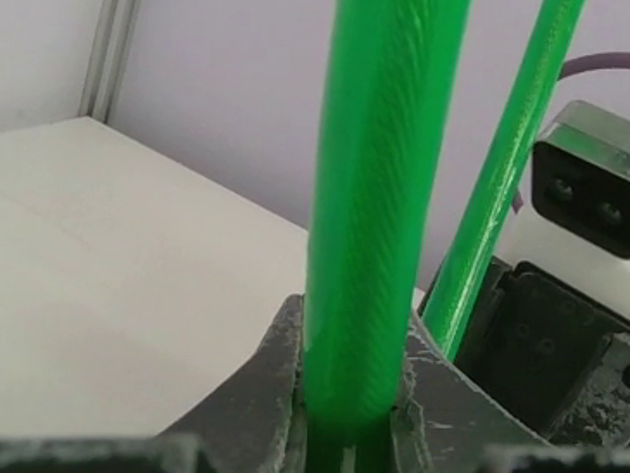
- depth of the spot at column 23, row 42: 77.1 cm
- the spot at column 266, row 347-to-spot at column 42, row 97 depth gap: 72.3 cm
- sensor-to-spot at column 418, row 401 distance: 9.0 cm
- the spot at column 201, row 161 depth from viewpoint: 89.0 cm
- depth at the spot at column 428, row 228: 79.7 cm
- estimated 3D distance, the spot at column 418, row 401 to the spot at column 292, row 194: 76.7 cm
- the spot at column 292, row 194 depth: 85.4 cm
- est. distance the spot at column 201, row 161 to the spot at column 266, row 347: 79.4 cm
